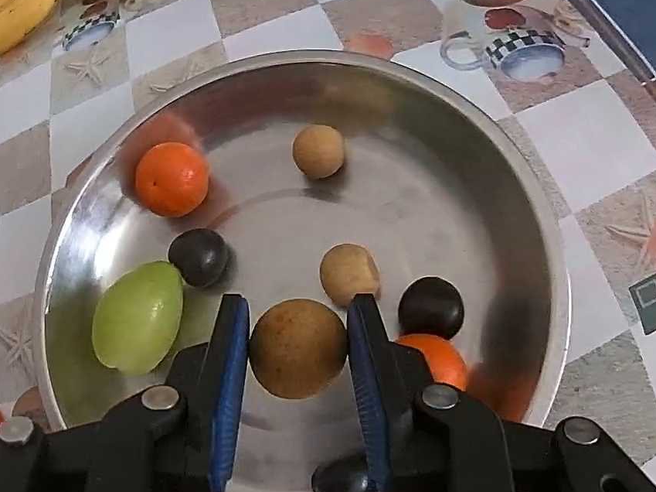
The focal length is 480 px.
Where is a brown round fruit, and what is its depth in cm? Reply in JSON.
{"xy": [296, 348], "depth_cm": 11.2}
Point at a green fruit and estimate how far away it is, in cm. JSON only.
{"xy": [137, 312], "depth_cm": 18.7}
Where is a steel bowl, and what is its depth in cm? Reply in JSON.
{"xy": [433, 187], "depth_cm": 21.4}
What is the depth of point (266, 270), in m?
0.22
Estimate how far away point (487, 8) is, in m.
0.26
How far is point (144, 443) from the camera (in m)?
0.07
